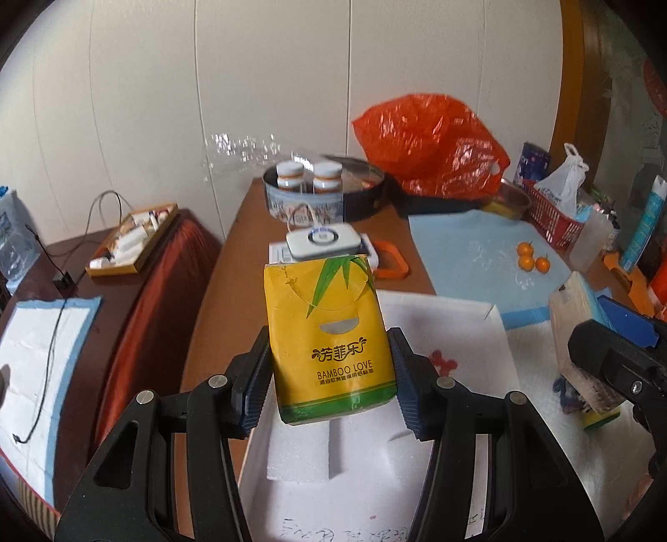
Camera distance of the surface at (278,397)?
a) 0.042 metres b) 0.189 metres c) 0.397 metres d) 0.089 metres
-> d
I need to know which is nearer the camera, the surface at (191,263) or the surface at (284,397).
a) the surface at (191,263) b) the surface at (284,397)
-> b
What's the camera's distance to the surface at (162,226)?
a) 0.594 metres b) 1.241 metres
-> a
distance from camera to the surface at (361,116)?
a) 0.550 metres b) 0.345 metres c) 0.878 metres
-> a
Of the surface at (495,332) and the surface at (378,214), which one is farther from the camera?
a) the surface at (495,332) b) the surface at (378,214)
-> b
what's the real distance the surface at (495,332) to the surface at (284,397)
a) 0.284 metres b) 0.594 metres
-> a
Tell me the distance between the surface at (278,397) and the surface at (361,116).
a) 0.175 metres b) 0.641 metres c) 0.335 metres
-> b
